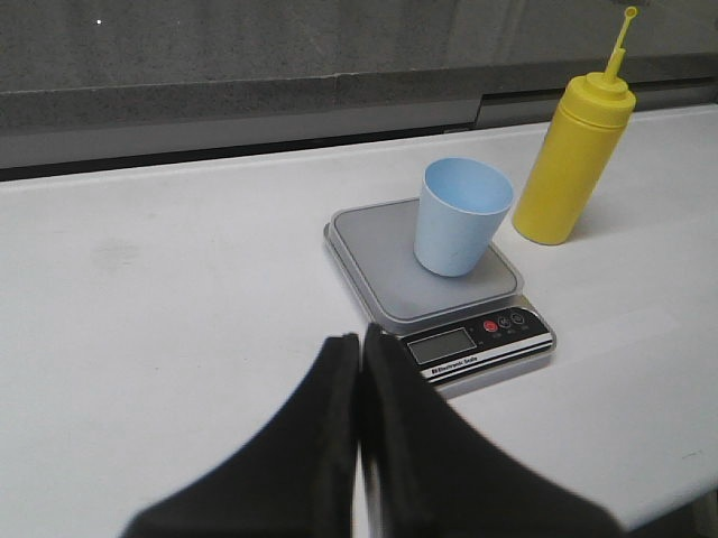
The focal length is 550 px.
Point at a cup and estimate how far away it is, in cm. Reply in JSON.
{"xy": [467, 196], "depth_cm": 47.9}
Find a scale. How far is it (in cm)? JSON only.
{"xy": [472, 333], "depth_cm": 45.7}
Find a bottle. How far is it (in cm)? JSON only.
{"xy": [595, 109], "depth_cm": 48.1}
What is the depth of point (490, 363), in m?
0.440
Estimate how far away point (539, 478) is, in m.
0.067
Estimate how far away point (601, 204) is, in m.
0.659
